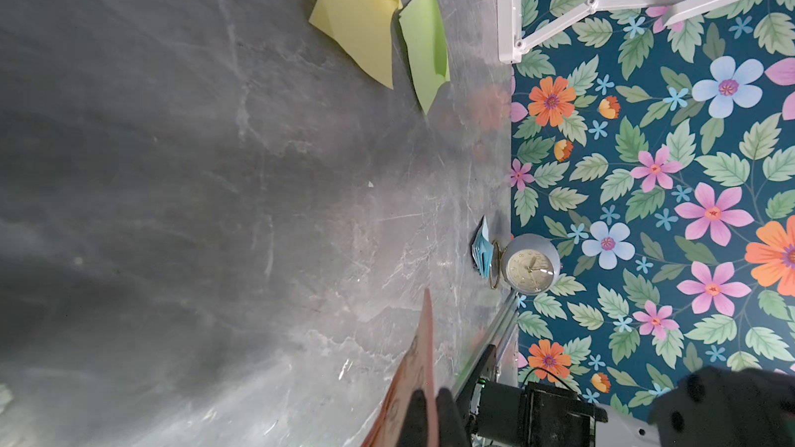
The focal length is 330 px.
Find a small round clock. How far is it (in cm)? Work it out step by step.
Position in the image: (531, 256)
Edges: (510, 243), (552, 285)
Size in pixels = √((552 - 510)² + (285 - 243)²) = 59 px
True size ≈ 8.7 cm
Distance = focal length · true size / size in pixels = 330 · 8.7 / 59 = 48.7 cm
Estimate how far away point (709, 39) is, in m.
0.54
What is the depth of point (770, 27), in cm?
50.3
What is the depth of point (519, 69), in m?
0.66
